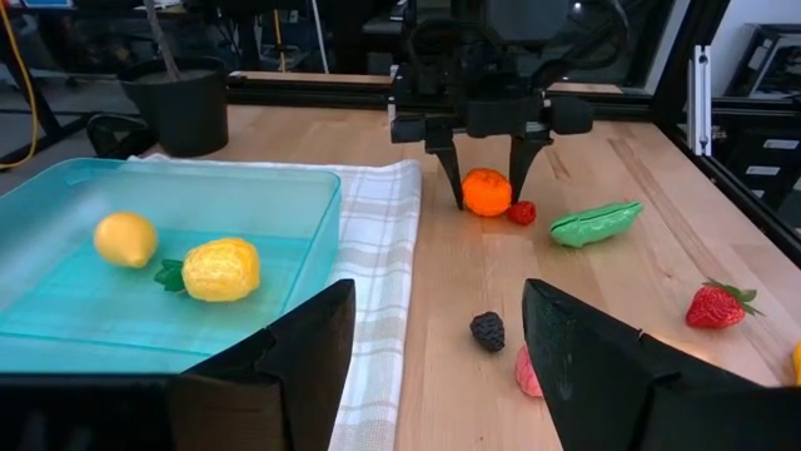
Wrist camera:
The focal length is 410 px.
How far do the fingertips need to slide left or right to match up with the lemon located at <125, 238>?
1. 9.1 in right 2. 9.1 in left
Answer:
2
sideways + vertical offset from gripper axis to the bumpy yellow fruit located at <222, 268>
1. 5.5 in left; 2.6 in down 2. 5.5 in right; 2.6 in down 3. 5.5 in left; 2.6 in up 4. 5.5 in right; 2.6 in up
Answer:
1
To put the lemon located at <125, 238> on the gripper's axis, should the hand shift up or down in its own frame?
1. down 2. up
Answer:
1
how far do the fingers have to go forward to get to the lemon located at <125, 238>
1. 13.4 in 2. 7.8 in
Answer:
2
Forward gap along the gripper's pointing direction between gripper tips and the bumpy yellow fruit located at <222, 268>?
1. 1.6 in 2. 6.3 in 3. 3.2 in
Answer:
2
